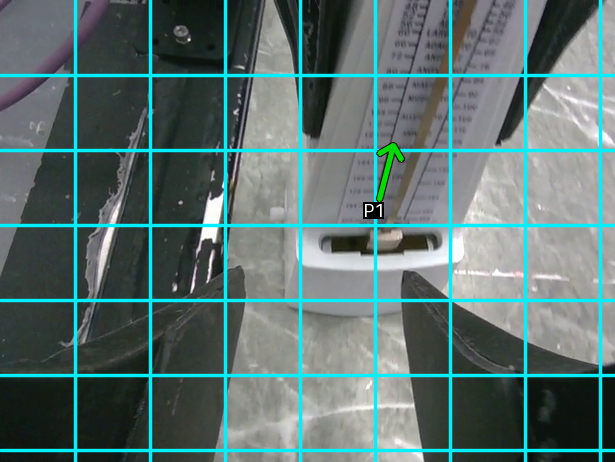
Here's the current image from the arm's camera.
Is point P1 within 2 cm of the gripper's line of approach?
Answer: nope
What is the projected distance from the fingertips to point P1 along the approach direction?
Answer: roughly 2.9 cm
